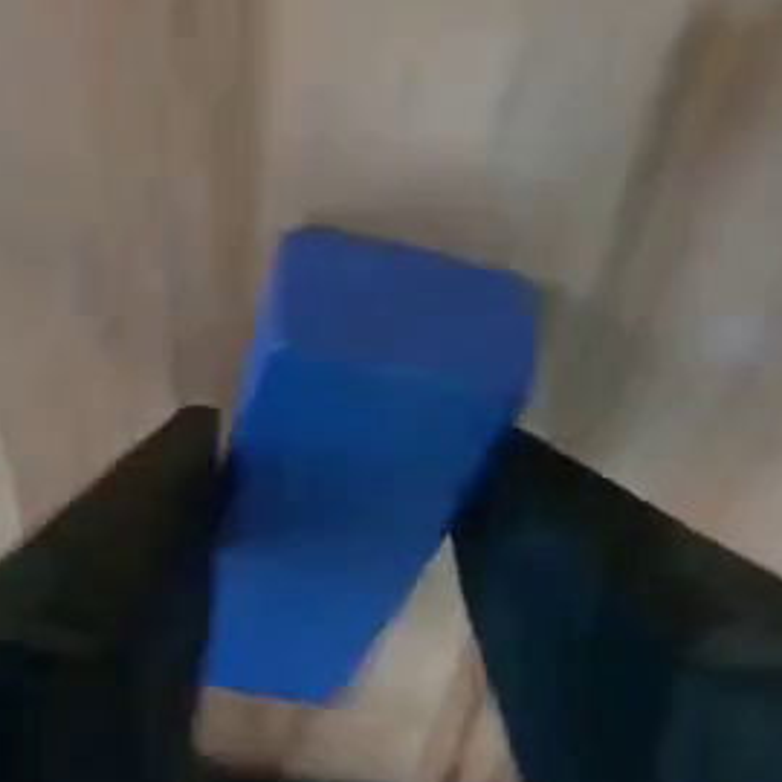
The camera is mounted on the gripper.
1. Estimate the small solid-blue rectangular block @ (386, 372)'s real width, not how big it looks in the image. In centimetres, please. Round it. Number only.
2
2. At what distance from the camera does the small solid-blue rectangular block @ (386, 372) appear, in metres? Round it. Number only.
0.08
